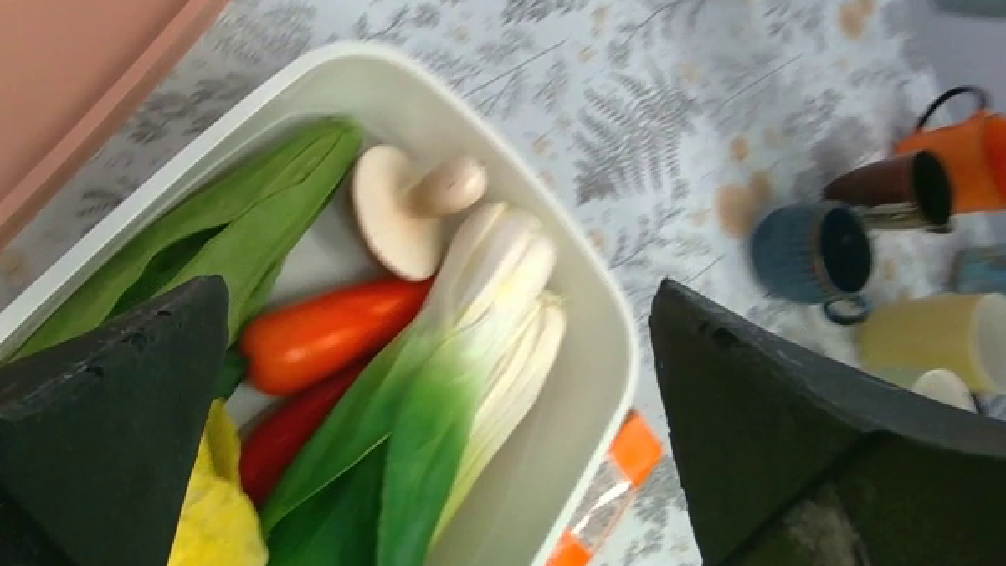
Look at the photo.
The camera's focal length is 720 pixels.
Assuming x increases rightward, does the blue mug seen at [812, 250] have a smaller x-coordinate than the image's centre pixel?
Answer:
no
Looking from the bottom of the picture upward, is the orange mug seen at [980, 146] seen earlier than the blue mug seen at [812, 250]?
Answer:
no
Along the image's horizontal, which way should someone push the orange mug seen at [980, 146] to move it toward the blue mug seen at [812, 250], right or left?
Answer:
left
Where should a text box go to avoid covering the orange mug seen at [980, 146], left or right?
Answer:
left
